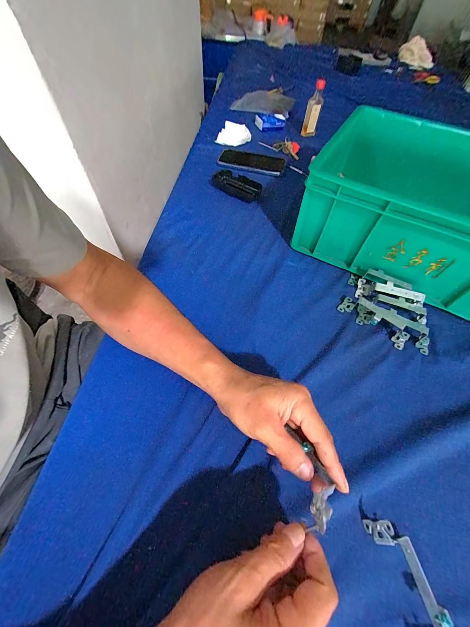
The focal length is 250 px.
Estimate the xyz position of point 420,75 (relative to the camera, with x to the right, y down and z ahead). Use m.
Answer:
(0.769, -0.986, 1.039)

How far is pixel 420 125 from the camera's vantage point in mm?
436

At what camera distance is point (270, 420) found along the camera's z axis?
0.23 m

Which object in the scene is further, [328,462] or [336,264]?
[336,264]

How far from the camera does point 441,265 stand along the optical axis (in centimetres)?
36.1

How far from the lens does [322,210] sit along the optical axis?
15.27 inches

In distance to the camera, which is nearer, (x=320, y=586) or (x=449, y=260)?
(x=320, y=586)

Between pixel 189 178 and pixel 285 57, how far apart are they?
31.91 inches

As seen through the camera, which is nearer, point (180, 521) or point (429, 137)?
point (180, 521)

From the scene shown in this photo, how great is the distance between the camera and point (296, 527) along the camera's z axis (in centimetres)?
20.8

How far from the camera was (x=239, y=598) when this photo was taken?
0.548 feet

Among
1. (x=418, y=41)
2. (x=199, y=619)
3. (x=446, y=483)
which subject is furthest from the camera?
(x=418, y=41)

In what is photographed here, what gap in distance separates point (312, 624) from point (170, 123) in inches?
49.70

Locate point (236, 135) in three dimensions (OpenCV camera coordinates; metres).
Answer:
(0.005, -0.467, 0.657)

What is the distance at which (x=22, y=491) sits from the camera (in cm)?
31.5

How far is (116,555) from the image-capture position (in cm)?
24.0

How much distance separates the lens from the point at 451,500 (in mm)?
264

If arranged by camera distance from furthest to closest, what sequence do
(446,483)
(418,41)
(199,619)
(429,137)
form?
(418,41)
(429,137)
(446,483)
(199,619)

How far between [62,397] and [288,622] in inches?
15.00

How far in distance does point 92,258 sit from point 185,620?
33.8 centimetres

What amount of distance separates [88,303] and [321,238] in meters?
0.37

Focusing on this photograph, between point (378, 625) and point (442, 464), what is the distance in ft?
0.53

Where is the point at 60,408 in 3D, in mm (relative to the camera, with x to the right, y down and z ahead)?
(-262, 143, 375)
